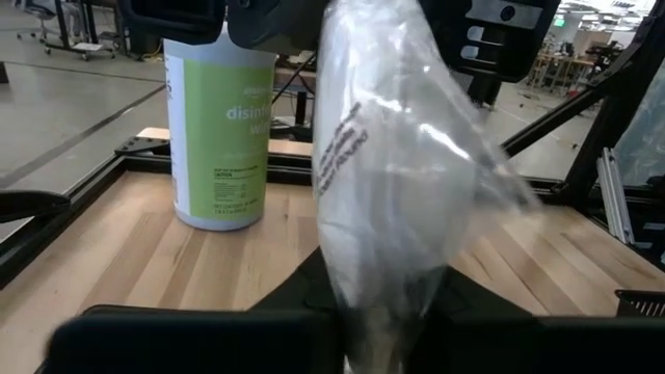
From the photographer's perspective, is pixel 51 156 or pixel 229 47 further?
pixel 51 156

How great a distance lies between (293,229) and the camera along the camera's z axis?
0.419m

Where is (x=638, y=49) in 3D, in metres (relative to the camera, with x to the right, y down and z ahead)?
(0.433, -0.201, 0.475)

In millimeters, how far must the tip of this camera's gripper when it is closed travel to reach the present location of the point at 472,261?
347

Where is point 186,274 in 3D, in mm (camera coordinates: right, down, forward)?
(-143, 81, 323)

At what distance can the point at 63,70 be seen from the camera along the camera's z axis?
4.095m

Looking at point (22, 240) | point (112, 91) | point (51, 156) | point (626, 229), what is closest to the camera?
point (22, 240)

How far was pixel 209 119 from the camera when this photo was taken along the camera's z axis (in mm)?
329

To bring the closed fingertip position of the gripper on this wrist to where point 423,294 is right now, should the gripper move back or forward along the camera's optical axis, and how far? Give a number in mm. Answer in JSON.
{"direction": "back", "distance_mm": 44}

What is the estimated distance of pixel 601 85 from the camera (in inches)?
19.62

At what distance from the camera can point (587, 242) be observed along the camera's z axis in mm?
491

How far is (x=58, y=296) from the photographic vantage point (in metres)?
0.280

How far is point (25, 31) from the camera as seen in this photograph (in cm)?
473.1

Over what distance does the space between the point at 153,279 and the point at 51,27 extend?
6.117 metres

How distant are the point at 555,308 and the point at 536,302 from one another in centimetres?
1.9

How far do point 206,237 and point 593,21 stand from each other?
5167 mm

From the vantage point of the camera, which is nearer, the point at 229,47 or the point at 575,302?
the point at 229,47

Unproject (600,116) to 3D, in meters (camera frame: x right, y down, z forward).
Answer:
(0.423, -0.117, 0.531)

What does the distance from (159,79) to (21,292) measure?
16.132ft

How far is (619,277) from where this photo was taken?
0.421 m

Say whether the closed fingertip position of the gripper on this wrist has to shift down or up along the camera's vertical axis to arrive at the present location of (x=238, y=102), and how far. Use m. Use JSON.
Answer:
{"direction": "up", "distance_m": 0.105}

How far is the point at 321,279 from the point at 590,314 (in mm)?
411

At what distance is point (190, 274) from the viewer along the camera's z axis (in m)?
0.324

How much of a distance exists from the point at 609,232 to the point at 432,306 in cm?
62.7

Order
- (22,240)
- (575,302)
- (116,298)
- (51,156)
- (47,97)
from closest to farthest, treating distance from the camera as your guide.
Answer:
(116,298) → (22,240) → (575,302) → (51,156) → (47,97)

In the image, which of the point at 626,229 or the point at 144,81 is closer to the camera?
the point at 626,229

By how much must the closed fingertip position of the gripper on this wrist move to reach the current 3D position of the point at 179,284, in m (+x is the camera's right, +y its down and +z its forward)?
(-0.154, 0.068, 0.201)
